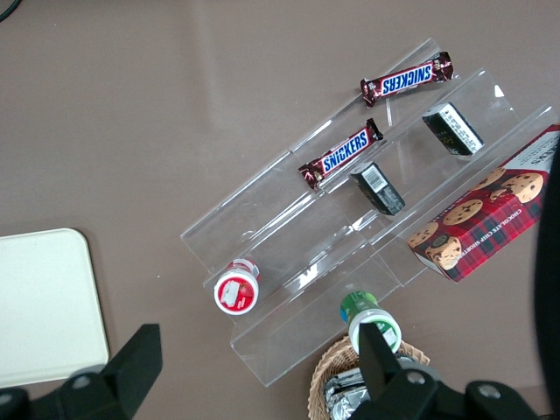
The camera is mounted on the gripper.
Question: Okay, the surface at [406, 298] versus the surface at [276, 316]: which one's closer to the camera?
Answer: the surface at [276, 316]

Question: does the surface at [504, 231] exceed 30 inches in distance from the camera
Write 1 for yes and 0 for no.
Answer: 0

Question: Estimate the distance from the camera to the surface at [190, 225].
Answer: 22.6 inches

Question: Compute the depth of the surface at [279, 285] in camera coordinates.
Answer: 23.1 inches

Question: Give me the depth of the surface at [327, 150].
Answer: 22.2 inches

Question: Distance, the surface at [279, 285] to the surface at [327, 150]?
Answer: 9.4 inches

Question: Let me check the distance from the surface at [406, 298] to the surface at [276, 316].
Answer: 9.4 inches

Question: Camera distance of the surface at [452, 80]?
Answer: 21.8 inches

